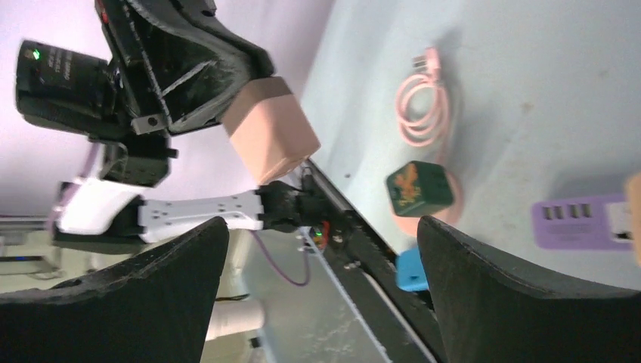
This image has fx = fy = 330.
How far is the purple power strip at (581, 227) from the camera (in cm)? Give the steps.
Actual size: about 4.7 cm
Edges: (579, 197), (583, 249)
Size in the image = sqrt((583 - 579)^2 + (249 - 197)^2) = 52 px
Depth = focal length * actual size / size in the image = 330 * 4.7 / 52 = 29.8 cm
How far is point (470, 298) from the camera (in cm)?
9.3
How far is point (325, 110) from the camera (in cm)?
70.9
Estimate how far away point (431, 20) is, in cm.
48.9
